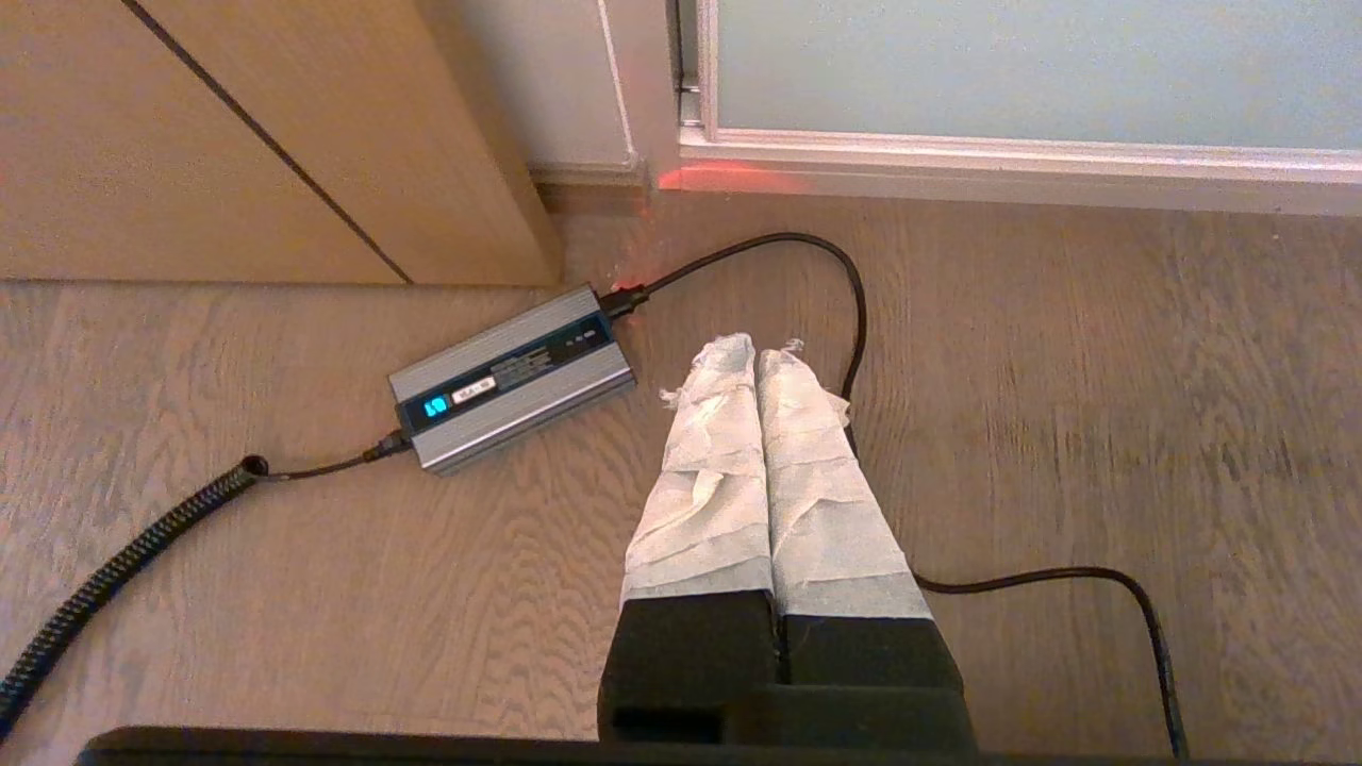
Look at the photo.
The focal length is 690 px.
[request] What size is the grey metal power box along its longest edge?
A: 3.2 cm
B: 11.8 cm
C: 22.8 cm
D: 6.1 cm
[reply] C
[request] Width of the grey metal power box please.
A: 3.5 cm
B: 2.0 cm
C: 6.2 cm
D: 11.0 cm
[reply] D
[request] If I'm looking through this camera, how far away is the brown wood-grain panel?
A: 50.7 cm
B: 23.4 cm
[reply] A
